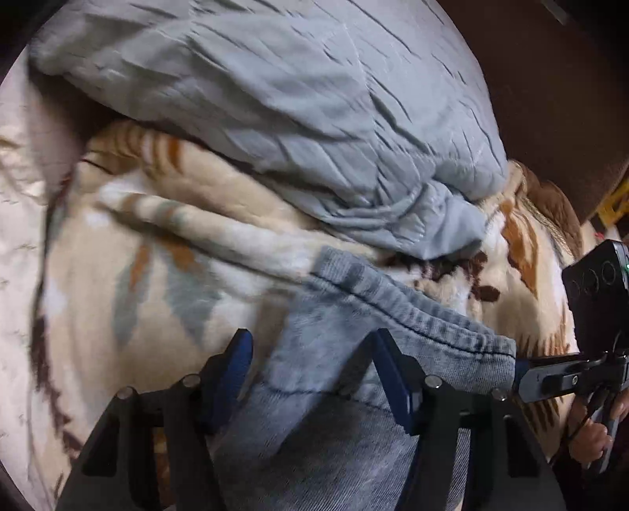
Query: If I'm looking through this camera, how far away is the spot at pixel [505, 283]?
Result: 7.6 inches
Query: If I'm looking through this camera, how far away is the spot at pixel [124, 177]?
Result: 6.5 inches
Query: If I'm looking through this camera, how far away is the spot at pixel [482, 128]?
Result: 6.8 inches
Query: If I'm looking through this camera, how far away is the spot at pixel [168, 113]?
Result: 4.6 inches
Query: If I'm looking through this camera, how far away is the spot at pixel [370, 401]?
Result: 4.9 inches
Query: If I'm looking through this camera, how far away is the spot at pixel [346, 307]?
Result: 5.0 inches
